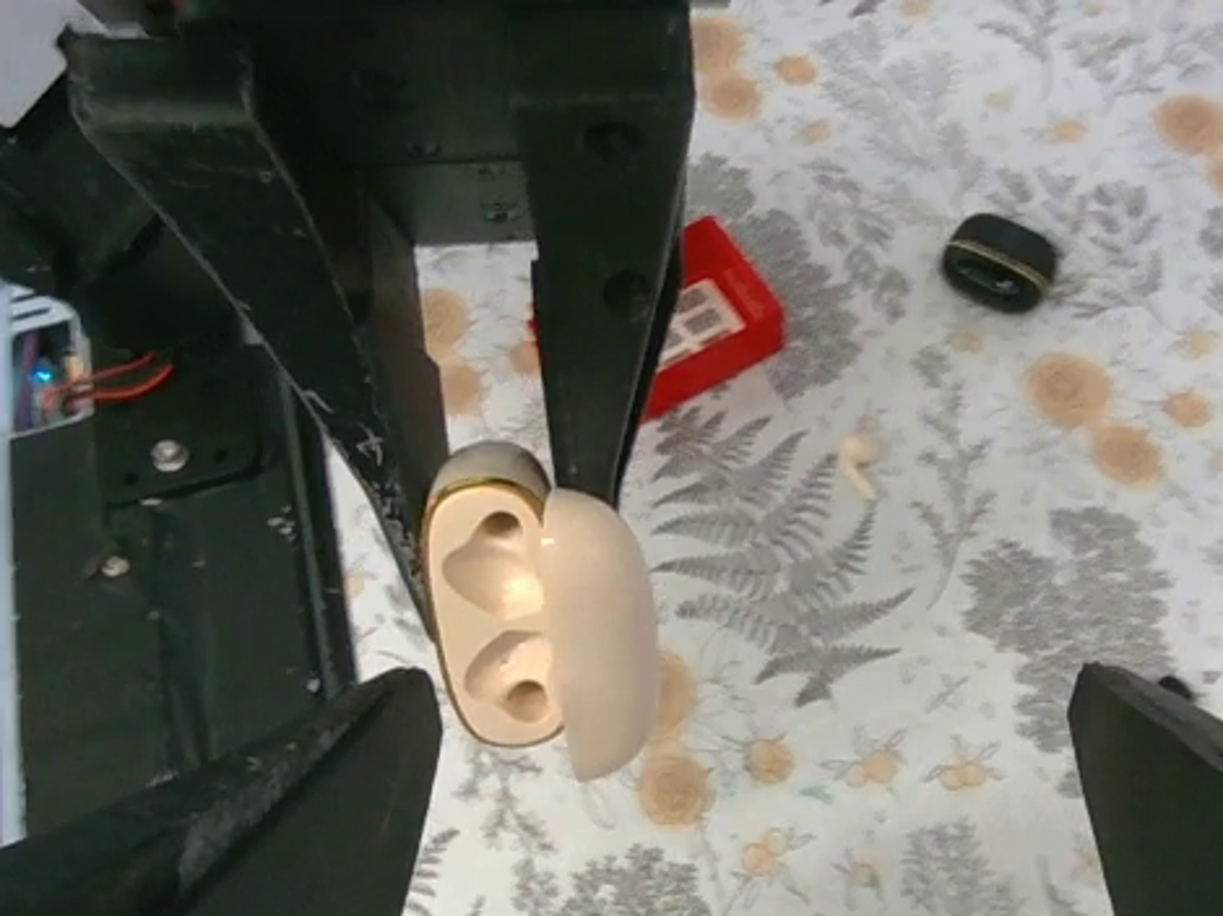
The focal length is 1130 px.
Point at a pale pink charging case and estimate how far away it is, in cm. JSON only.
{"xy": [539, 576], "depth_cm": 18.7}
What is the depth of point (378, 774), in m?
0.127
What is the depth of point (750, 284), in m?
0.512
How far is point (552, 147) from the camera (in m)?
0.143
